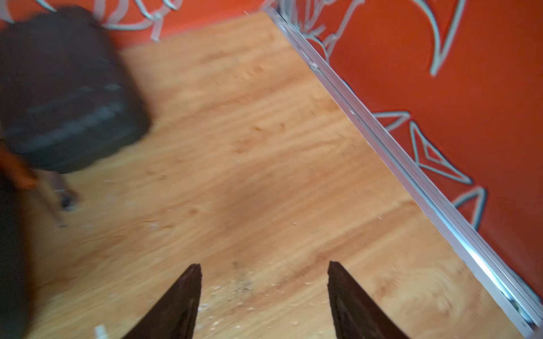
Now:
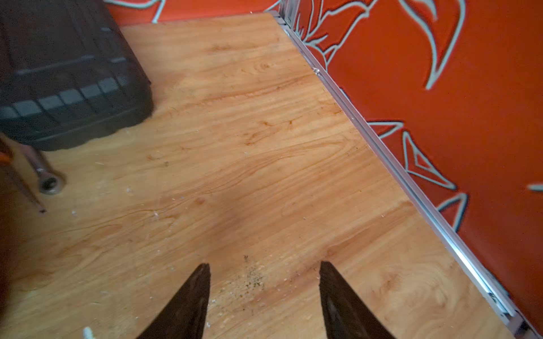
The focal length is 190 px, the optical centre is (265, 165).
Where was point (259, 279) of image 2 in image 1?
[247, 284]
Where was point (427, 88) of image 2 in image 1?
[431, 73]
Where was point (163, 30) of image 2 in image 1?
[162, 46]
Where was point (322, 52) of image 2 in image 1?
[322, 44]
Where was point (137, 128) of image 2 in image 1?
[138, 145]
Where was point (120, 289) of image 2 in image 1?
[125, 293]
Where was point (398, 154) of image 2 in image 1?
[407, 147]
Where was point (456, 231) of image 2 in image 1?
[476, 229]
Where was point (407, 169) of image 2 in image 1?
[418, 163]
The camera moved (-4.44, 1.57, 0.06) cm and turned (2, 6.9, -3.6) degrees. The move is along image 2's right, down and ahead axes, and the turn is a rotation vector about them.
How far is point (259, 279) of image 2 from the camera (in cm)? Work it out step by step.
In image 1: (247, 284)
Lens distortion: small, but non-square pixels can throw off triangulation
Depth by eye ~ 19.6 cm
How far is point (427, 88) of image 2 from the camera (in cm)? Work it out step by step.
In image 1: (431, 73)
Lens distortion: small, but non-square pixels can throw off triangulation
Depth by eye ~ 28.8 cm
